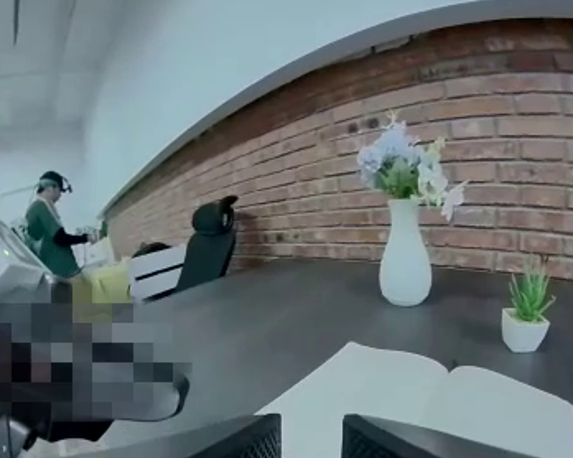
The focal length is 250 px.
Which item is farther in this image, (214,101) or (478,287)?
(214,101)

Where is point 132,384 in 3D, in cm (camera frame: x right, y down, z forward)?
(-9.2, 8.4, 11.4)

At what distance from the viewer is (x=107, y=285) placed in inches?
56.11

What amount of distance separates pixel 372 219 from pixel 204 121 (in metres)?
0.90

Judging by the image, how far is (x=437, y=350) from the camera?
27.8 centimetres

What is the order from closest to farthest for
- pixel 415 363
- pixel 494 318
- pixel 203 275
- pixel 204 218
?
1. pixel 415 363
2. pixel 494 318
3. pixel 203 275
4. pixel 204 218

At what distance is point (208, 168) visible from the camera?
139.4 cm

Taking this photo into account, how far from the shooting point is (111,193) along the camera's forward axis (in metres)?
2.48

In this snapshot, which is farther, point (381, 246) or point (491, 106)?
point (381, 246)

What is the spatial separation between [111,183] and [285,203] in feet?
7.66

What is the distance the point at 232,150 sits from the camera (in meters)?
1.24

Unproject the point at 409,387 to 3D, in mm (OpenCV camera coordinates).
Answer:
(133, 167, 212)

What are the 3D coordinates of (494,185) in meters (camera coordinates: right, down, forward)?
(0.540, -0.146, 0.549)

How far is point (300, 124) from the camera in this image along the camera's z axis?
37.53 inches

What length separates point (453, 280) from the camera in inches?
20.86

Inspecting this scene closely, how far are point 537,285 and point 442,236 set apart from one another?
0.45 meters

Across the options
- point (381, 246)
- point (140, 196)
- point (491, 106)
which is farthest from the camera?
point (140, 196)

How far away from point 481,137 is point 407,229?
40.8 cm

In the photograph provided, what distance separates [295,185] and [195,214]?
1.747 ft

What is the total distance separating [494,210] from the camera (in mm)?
552

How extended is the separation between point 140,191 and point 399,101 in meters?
2.23

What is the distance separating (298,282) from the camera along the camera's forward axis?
681mm

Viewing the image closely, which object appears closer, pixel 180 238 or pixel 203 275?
pixel 203 275
